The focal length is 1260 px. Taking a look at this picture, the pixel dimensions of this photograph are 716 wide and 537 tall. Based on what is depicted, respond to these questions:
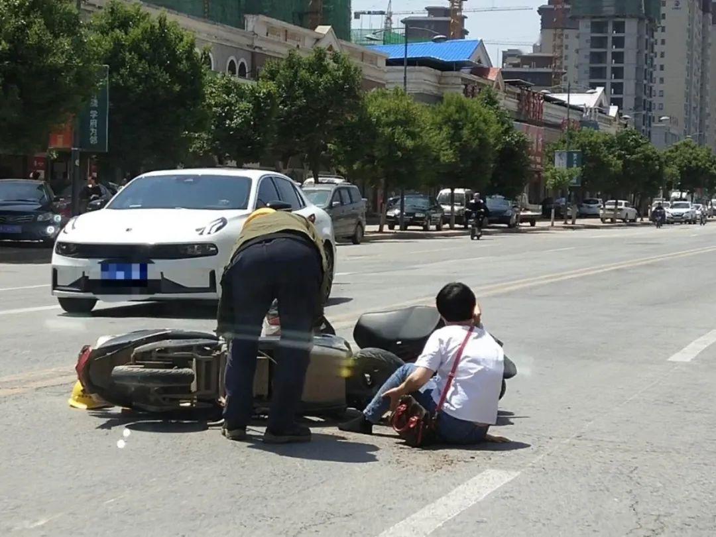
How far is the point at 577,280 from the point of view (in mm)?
21422

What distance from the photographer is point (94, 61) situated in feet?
101

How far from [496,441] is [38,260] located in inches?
786

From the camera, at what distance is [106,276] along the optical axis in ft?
40.5

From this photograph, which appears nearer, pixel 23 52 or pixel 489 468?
pixel 489 468

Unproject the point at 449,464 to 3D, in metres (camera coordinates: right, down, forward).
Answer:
(0.48, 1.04, 6.70)

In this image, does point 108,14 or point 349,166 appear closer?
point 108,14

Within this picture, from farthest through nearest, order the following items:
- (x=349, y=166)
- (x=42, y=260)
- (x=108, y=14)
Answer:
1. (x=349, y=166)
2. (x=108, y=14)
3. (x=42, y=260)

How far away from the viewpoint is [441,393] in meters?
7.16

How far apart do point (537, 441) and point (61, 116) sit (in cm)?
2429

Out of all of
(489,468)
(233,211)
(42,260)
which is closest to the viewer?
(489,468)

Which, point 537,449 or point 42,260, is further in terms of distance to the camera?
point 42,260

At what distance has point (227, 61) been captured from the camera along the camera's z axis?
5547 centimetres

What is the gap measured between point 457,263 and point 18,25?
1147cm

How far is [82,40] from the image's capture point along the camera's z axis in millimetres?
30203

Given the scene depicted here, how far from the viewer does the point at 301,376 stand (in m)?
6.96

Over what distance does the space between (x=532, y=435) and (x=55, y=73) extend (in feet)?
76.3

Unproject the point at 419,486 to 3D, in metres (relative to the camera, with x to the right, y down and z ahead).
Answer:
(0.30, 1.07, 6.15)

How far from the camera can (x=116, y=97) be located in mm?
37844

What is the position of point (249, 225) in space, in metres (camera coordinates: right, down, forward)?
(-0.60, -0.24, 6.98)

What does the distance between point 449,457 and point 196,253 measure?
604 centimetres

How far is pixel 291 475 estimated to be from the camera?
6.32 m

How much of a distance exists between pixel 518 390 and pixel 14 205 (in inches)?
818
